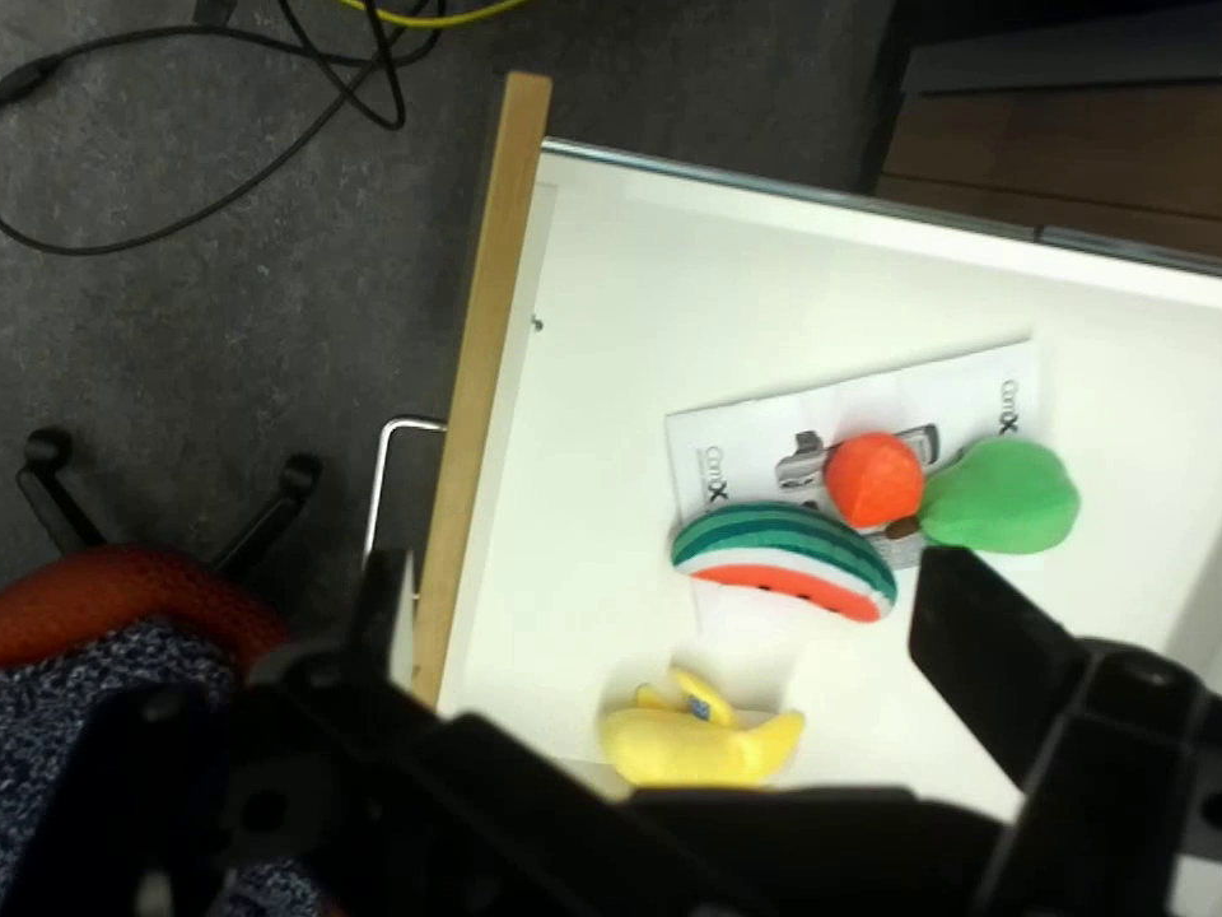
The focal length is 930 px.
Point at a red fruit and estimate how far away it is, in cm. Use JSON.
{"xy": [872, 478], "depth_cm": 50.7}
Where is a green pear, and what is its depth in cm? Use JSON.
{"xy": [1010, 497], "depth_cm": 50.3}
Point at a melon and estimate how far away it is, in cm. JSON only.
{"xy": [787, 559], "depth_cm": 51.2}
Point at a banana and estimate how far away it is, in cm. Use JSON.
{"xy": [689, 746], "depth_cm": 57.5}
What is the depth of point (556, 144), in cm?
42.0
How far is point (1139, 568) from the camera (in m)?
0.579
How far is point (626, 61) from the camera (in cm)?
113.0
